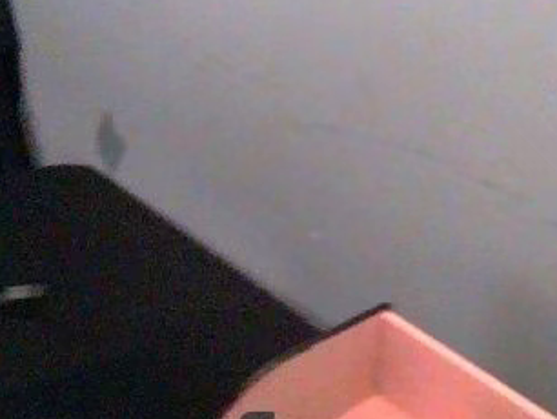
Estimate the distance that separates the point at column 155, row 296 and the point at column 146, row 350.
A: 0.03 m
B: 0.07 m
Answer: B
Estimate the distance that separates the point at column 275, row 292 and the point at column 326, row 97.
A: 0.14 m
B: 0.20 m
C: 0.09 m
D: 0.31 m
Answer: B
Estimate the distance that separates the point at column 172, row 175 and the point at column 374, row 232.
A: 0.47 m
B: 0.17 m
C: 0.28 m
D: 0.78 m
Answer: C
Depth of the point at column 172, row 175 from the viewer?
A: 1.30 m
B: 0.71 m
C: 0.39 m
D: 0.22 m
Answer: B
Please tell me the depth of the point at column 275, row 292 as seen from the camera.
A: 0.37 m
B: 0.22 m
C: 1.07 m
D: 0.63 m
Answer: D
